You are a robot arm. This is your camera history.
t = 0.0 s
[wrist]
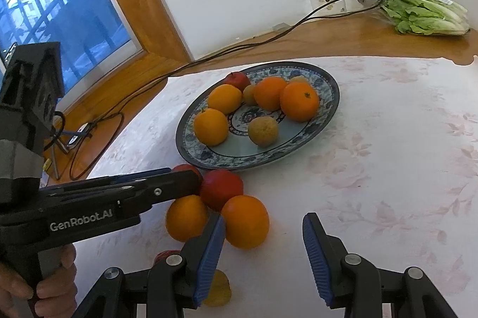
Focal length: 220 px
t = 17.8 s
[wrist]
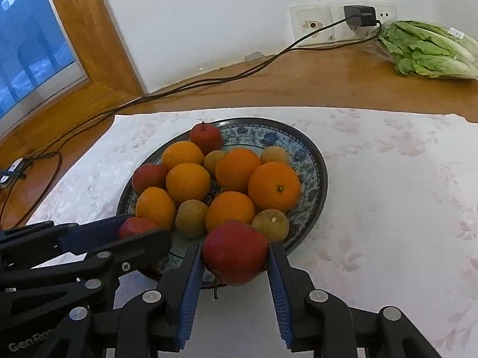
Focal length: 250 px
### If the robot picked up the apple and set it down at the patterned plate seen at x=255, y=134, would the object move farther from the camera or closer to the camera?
farther

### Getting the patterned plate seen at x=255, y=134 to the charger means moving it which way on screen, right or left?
right

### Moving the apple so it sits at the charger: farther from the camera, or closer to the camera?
farther

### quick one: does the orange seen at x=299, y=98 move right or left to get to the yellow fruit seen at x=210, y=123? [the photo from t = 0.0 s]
left

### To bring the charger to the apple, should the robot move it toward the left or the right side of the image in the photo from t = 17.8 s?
left

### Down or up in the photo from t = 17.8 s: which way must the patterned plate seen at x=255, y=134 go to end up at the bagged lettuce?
up

